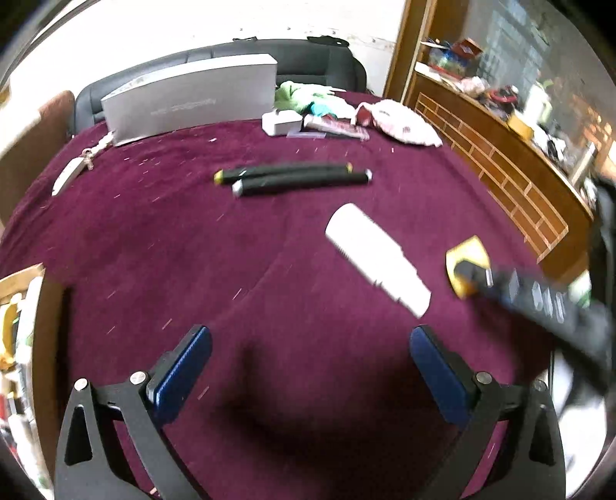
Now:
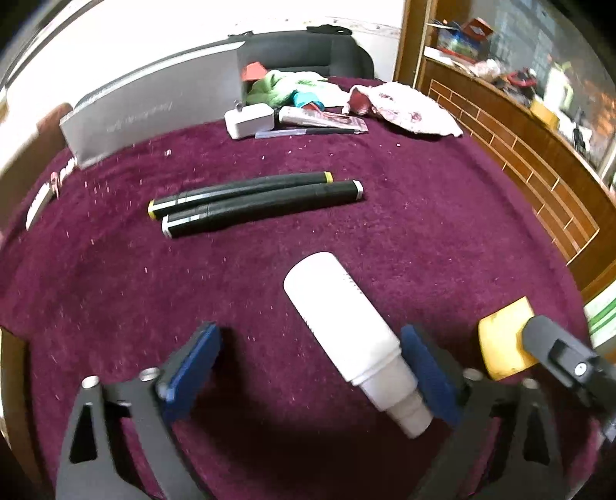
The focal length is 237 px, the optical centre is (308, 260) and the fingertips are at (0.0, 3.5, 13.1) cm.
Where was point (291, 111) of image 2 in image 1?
[313, 119]
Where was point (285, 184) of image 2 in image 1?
[321, 168]
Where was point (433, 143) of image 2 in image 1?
[419, 151]
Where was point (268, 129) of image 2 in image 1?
[297, 131]
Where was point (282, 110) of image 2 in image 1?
[306, 117]
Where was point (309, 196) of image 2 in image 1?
[336, 177]
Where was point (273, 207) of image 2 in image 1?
[312, 182]
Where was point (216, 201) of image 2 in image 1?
[275, 174]
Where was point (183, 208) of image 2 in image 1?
[250, 177]
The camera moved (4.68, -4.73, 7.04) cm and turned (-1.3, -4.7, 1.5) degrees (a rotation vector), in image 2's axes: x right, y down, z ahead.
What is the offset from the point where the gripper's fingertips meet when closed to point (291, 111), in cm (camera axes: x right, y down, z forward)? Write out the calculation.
Same point in image 1: (313, 119)
Lens distortion: too large to triangulate
Depth by eye ~ 22.9 cm
Right of the camera ~ -2.0 cm
Down from the camera ~ -16.8 cm
Offset = (right, down, depth) - fingertips = (-2.0, -16.8, 22.9) - (0.0, 3.5, 13.1) = (-2.0, -20.3, 9.8) cm
Between the fingers? no
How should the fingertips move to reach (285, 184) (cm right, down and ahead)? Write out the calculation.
Same point in image 1: (321, 168)
Lens distortion: small
With the camera's turn undone = (321, 168) rotated by (1.3, 4.7, -1.5) degrees = (338, 160)
Shift in x = 338 - 285 = 53 px
Pixels from centre = 338 - 308 = 30 px
Depth = (focal length * move right - pixels from centre * move ahead) / shift = (237 * 4.68 - 30 * 7.04) / 53 = (1109.16 - 211.2) / 53 = 897.96 / 53 = 16.9 cm
Right of the camera ~ -1.7 cm
Down from the camera ~ -5.6 cm
Offset = (right, down, depth) - fingertips = (-1.7, -5.6, 16.9) - (0.0, 3.5, 13.1) = (-1.7, -9.1, 3.8) cm
Between the fingers? no
